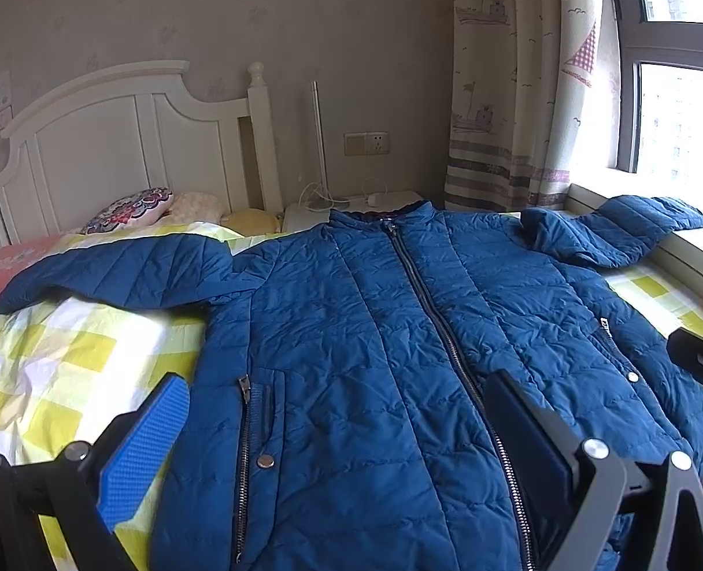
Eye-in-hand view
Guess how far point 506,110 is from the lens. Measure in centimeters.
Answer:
~92.1 centimeters
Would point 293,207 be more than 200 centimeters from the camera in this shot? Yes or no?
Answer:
no
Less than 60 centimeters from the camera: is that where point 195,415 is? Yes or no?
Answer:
yes
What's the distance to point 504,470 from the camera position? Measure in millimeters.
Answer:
~200 millimeters
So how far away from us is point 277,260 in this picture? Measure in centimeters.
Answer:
~52.5 centimeters
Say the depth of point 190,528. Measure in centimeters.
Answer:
~18.1 centimeters
